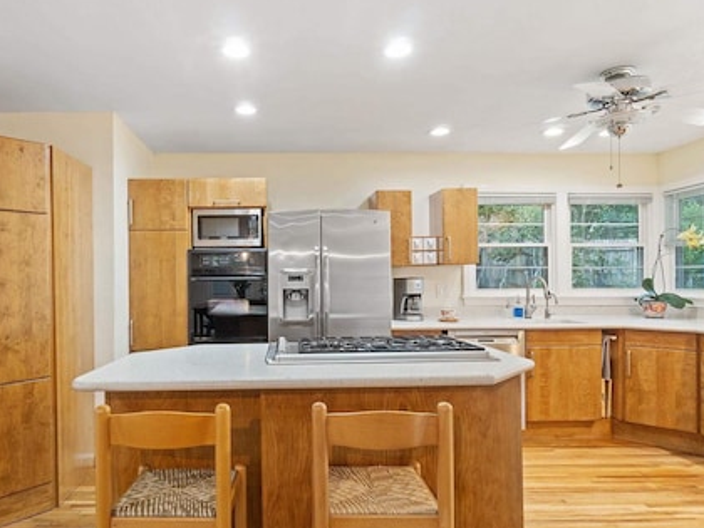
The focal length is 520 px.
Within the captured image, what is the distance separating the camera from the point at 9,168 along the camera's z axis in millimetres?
2499

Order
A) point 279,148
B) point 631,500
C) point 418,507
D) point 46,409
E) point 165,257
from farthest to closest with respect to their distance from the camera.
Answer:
point 279,148, point 165,257, point 631,500, point 46,409, point 418,507

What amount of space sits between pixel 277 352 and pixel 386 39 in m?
1.56

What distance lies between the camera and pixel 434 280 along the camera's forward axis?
4817 millimetres

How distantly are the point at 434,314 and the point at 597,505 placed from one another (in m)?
2.06

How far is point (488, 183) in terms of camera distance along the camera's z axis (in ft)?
16.2

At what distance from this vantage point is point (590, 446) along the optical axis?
13.5 feet

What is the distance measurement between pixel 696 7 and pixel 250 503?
2.71 metres

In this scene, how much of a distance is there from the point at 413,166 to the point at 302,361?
322 cm

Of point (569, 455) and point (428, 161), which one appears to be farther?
point (428, 161)

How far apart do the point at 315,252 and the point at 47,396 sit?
6.90 ft

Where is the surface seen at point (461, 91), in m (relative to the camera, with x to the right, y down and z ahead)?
(0.64, -1.04, 3.28)

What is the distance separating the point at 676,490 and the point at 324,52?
321 cm

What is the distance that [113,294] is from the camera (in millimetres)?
3267

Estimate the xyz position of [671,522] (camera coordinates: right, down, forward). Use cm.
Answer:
(161, 133, 287)

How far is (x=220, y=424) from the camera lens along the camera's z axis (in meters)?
1.46

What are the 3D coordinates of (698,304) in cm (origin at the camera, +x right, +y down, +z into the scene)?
(282, 34, 472)

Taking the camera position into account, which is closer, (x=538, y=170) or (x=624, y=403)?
(x=624, y=403)

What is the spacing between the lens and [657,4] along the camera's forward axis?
237 cm

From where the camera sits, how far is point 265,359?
209cm

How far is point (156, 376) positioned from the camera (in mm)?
1733

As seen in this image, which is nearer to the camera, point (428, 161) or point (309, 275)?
point (309, 275)

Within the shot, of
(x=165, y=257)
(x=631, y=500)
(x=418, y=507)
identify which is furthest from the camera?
(x=165, y=257)
